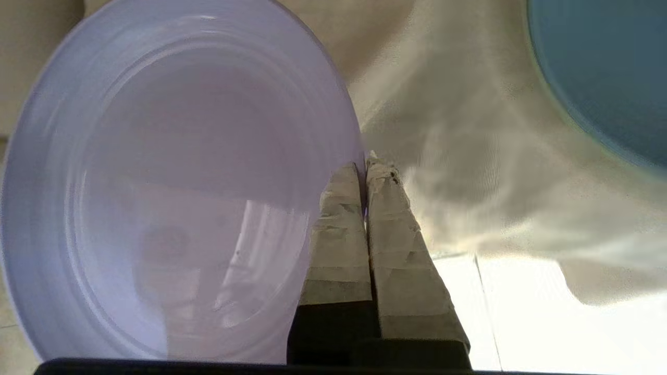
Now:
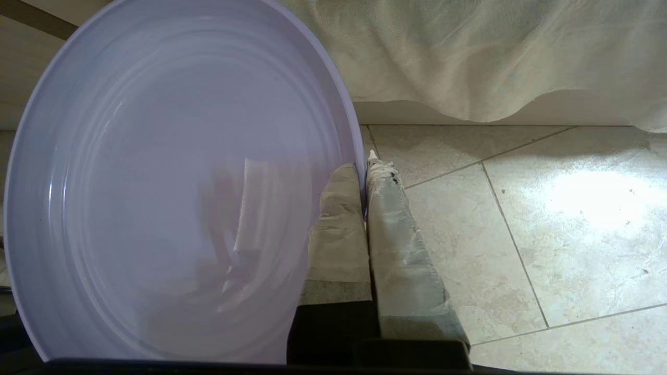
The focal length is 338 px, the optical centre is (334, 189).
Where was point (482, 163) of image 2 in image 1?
[477, 255]
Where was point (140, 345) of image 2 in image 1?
out of view
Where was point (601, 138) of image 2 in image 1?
hidden
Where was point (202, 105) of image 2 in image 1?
out of view
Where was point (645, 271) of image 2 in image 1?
out of view
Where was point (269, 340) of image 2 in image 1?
out of view
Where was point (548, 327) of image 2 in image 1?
out of view
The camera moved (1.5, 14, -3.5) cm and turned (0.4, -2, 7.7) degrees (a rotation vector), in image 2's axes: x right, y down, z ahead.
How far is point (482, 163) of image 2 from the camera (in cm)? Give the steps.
In image 1: (477, 255)
Lens distortion: small
Corrected for the turn = (477, 255) rotated by (-0.4, 2, -7.7) degrees = (499, 238)
Disparity in y = 238 − 163 = 75 px
Pixels from centre = 238 − 189 = 49 px
Depth = (focal length × move down − pixels from centre × move ahead) ÷ disparity = (338 × 14 − 49 × (-3.5)) ÷ 75 = (4732 − (-171.5)) ÷ 75 = 4903.5 ÷ 75 = 65.4 cm
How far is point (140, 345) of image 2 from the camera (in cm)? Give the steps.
In image 1: out of view, so can't triangulate
Depth ≈ 17.0 cm
